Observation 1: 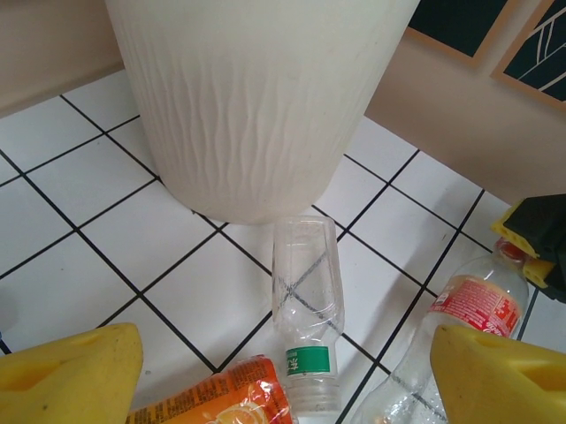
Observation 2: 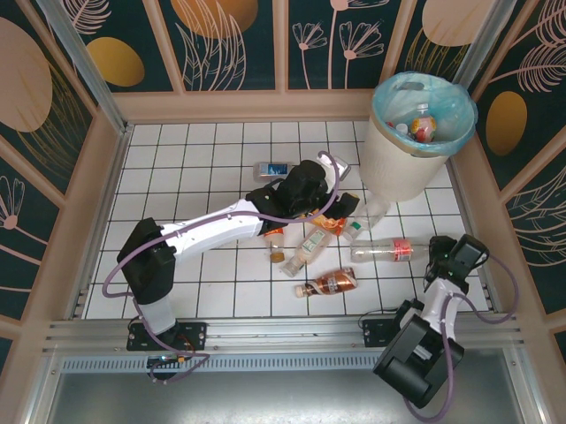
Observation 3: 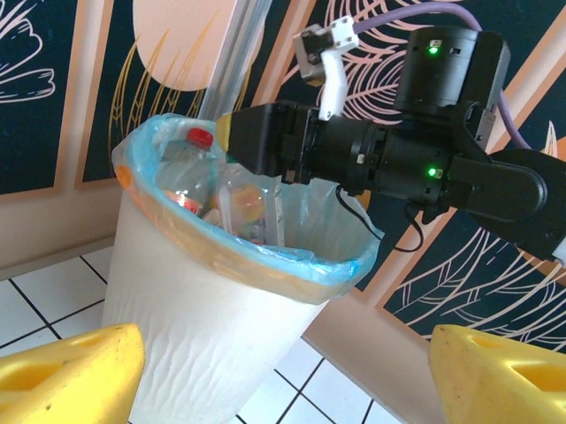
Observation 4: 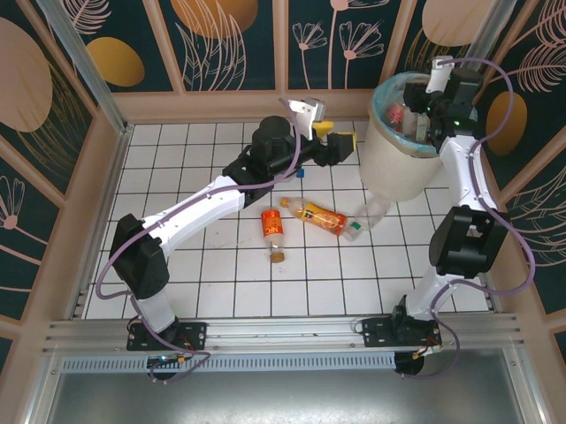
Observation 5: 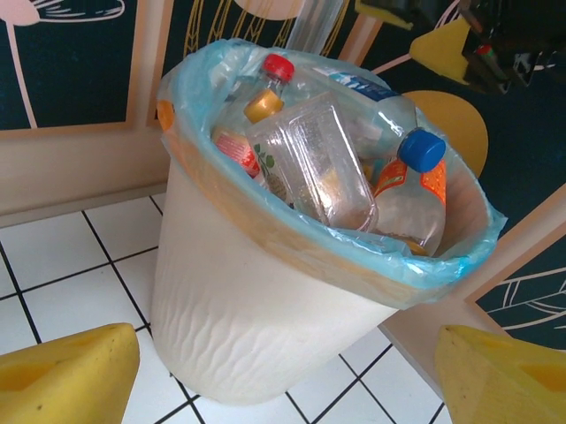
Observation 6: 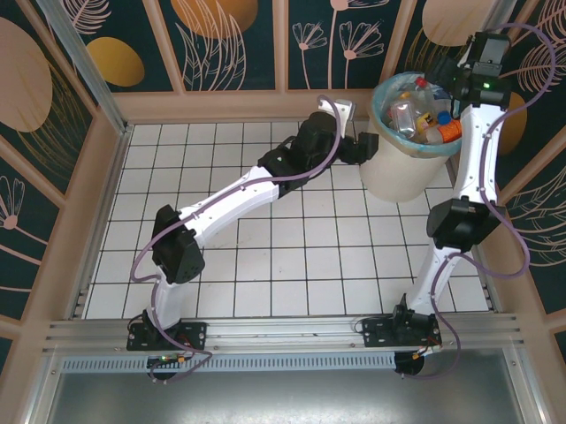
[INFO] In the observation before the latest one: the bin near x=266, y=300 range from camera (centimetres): 22.7
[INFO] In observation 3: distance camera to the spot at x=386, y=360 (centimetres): 62.0
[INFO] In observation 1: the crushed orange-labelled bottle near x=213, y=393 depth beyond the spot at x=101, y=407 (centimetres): 15.5
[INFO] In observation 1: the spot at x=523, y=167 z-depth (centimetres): 48.1
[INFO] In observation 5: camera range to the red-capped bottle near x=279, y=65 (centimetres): 32.7
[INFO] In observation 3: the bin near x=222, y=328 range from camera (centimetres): 29.4
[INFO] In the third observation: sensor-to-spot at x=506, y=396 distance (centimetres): 6.3
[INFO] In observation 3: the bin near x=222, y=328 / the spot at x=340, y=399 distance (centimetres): 34.8
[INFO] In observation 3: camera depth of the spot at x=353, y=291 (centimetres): 62.6
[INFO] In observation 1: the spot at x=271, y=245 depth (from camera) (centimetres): 36.7
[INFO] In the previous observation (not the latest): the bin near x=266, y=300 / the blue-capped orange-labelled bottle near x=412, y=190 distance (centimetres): 14.0
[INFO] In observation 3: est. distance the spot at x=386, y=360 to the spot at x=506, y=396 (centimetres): 61.9
